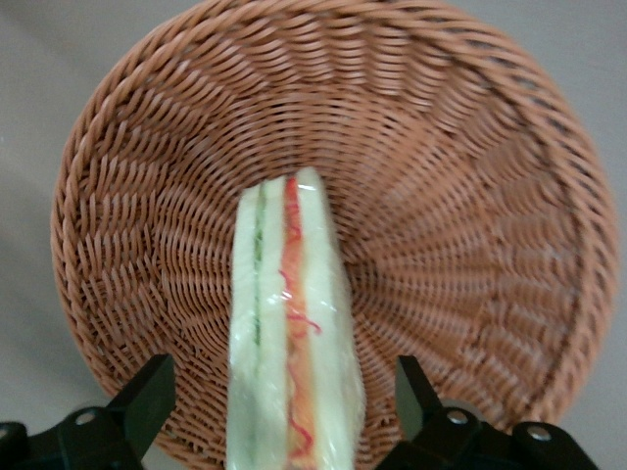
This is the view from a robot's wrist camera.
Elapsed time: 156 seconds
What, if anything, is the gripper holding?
Nothing; its fingers are open.
aim check on the sandwich at (291, 333), tolerance 3 cm
Yes or no?
Yes.
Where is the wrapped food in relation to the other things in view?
It is in the woven basket, between the gripper fingers.
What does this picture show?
A plastic-wrapped sandwich lies in a round woven wicker basket on a pale surface, with two black gripper fingers at the bottom of the view.
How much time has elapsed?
156 seconds
